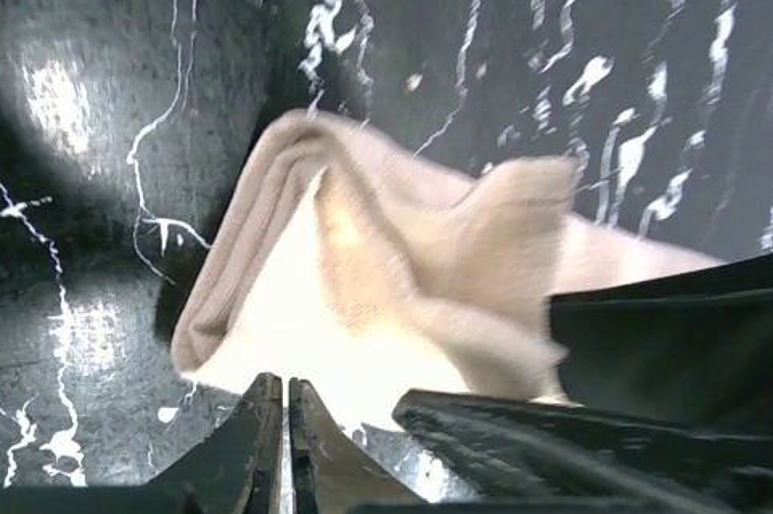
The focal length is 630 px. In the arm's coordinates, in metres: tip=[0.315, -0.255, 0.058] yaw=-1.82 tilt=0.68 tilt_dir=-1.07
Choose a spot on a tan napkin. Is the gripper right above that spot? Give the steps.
Tan napkin: pixel (370, 272)
Going straight down, the gripper lands at: (213, 320)
Gap right in the picture ≈ 0.041 m
Gap up in the picture ≈ 0.014 m
Picture right, in the arm's axes = (cos(yaw), sin(yaw)) = (cos(-1.82), sin(-1.82)) = (-0.247, -0.969)
Picture up, in the arm's axes = (-sin(yaw), cos(yaw)) = (0.969, -0.247)
Move = gap right × picture right + gap up × picture up = 0.041 × (-0.247, -0.969) + 0.014 × (0.969, -0.247) = (0.003, -0.043) m
New position = tip + move = (0.315, -0.255) + (0.003, -0.043) = (0.318, -0.298) m
Length of the move = √(0.003² + (-0.043)²) = 0.043 m
Lined up (within 0.02 m)? 0.043 ≥ 0.02, so no
